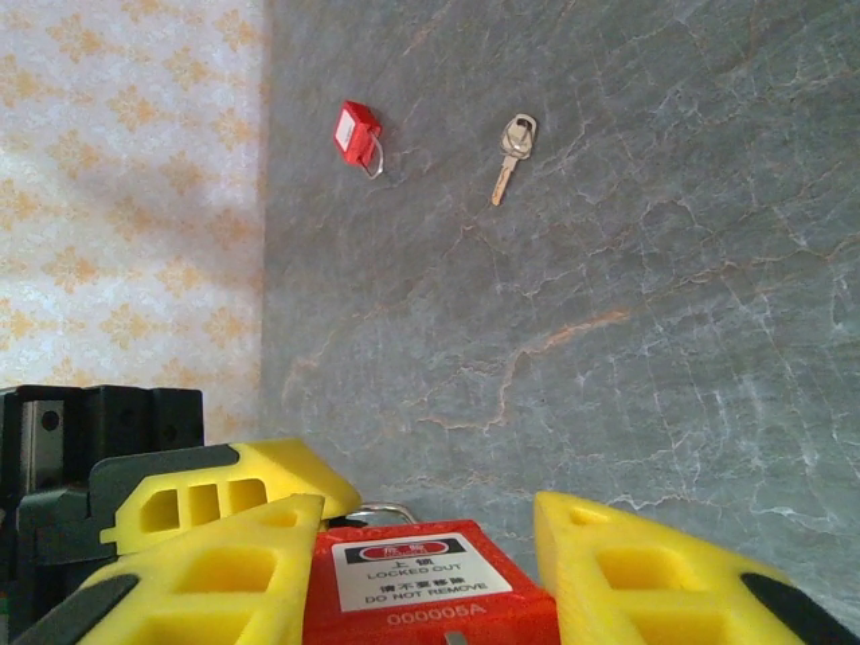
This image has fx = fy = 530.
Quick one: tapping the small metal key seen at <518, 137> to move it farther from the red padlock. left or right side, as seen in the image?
left

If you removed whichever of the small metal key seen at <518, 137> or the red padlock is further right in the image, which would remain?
the red padlock

